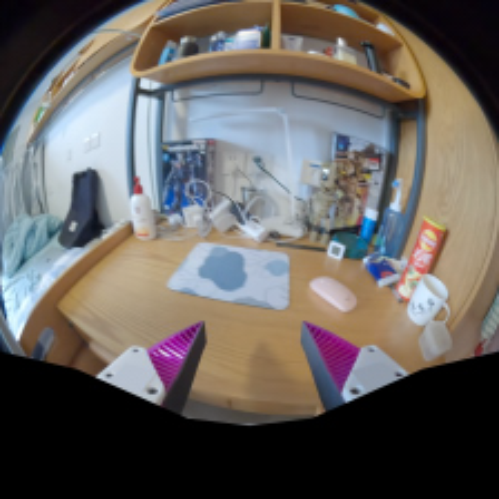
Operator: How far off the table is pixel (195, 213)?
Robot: ~5.4 centimetres.
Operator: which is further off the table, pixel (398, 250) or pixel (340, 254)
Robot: Pixel (398, 250).
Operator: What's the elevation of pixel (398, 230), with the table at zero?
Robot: ~11.0 centimetres.
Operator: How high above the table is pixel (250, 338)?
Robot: ~0.0 centimetres.
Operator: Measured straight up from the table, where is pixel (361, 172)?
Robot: ~24.7 centimetres.
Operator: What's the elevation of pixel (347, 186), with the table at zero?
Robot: ~18.9 centimetres.
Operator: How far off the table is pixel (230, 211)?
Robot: ~7.9 centimetres.
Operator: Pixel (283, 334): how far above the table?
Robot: ~0.0 centimetres.
